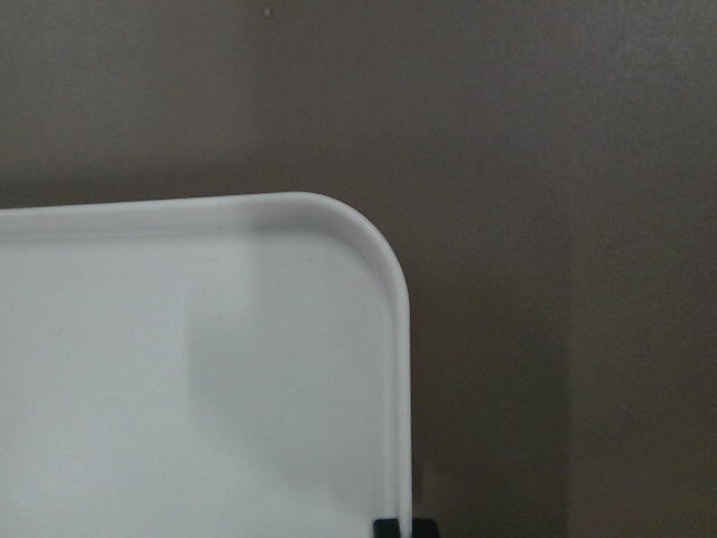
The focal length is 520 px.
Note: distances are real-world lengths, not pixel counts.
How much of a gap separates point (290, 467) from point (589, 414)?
9.9 cm

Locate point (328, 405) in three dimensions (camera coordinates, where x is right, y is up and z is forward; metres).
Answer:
(-0.010, -0.046, 0.173)

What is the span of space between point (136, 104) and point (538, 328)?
18.4 cm

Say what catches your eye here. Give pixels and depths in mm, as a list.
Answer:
- tray [225,371]: 181 mm

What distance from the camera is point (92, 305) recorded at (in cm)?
19.3

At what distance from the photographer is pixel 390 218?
0.185 meters

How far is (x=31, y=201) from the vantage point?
235mm

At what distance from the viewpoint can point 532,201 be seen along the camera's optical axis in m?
0.171

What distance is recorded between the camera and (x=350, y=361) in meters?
0.173

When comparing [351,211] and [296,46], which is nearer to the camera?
[351,211]

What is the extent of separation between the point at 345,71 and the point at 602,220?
10.4cm

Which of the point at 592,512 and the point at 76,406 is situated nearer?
the point at 592,512

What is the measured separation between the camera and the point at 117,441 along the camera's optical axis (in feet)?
0.609

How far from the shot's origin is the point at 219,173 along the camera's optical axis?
0.207 m

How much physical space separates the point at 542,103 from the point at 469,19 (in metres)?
0.039

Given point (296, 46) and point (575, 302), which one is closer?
point (575, 302)

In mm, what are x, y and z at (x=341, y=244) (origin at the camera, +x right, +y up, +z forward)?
(-6, 8, 177)

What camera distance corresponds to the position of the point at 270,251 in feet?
0.597
